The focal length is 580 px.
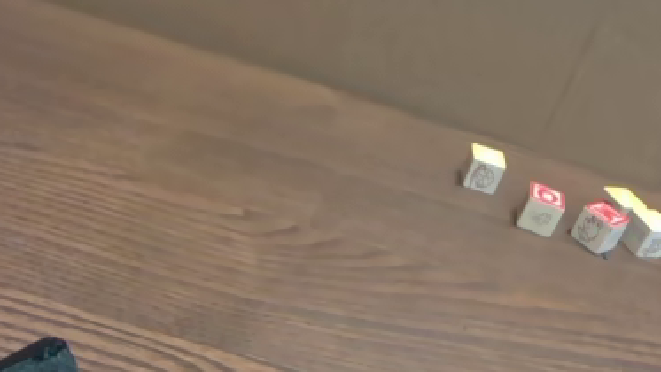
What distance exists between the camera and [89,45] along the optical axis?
561 mm

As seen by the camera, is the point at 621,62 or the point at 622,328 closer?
the point at 622,328

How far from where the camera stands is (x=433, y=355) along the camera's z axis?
334 mm

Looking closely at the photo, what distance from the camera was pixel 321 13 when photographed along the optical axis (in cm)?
58.1

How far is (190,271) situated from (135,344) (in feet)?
0.195

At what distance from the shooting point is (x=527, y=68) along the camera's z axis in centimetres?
56.8

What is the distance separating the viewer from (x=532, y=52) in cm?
55.9

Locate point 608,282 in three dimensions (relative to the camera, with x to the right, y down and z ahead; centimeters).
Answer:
(21.8, 7.6, 43.8)

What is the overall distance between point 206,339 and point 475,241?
0.225 metres

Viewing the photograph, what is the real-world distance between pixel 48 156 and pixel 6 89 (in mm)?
100

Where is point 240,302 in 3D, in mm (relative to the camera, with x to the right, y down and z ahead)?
(-51, 66, 333)

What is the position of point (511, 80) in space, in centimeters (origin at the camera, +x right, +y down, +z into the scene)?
(18.6, -10.8, 57.8)

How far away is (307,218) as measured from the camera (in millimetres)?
414

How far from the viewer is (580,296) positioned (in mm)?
414

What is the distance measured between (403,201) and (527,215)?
0.104 m

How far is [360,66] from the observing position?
0.602 m

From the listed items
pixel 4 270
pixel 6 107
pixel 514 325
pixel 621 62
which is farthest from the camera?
pixel 621 62

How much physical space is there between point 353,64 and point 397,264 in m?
0.276

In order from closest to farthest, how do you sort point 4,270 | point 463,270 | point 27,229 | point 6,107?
point 4,270 → point 27,229 → point 463,270 → point 6,107

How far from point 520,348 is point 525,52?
0.321 metres

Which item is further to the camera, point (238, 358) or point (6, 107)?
point (6, 107)

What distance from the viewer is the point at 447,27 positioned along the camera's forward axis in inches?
22.14

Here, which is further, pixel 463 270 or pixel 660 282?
pixel 660 282
